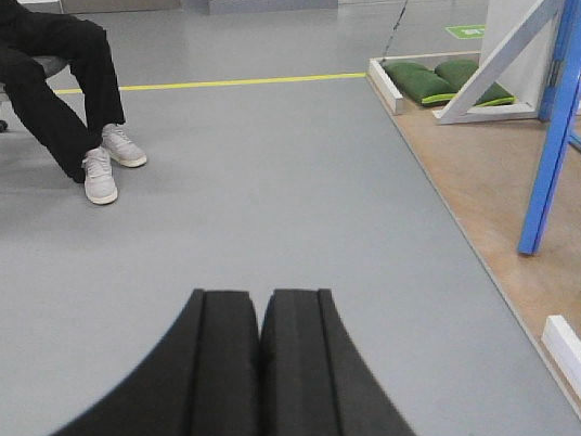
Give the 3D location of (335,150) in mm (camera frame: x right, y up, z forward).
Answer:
(176, 266, 2104)

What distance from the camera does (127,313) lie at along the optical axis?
4.554 feet

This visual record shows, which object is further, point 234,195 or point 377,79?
point 377,79

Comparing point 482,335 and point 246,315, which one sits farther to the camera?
point 482,335

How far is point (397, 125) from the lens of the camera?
2.238 meters

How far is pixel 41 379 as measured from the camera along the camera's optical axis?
4.004 ft

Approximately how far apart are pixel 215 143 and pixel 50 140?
2.185 ft

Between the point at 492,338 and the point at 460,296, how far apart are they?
0.476 ft

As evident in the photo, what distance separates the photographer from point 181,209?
1.784m

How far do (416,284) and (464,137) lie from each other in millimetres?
900

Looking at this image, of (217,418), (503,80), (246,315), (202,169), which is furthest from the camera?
(503,80)

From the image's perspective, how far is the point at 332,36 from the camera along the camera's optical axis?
3.360 metres

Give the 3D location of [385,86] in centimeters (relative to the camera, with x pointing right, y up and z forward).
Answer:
(43.2, 60.1, 244.9)

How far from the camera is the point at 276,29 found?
3.522 m

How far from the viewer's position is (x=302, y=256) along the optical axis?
1.565 metres

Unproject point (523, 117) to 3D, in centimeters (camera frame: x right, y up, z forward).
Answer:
(94.6, 41.1, 223.6)

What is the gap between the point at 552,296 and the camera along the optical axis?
1.392 meters

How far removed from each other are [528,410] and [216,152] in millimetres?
1404

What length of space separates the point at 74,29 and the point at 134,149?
1.594 feet

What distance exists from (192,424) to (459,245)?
5.190 feet

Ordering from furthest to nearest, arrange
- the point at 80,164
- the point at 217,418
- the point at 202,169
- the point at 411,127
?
1. the point at 411,127
2. the point at 202,169
3. the point at 80,164
4. the point at 217,418

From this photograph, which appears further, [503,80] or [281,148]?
[503,80]

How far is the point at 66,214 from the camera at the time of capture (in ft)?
5.840
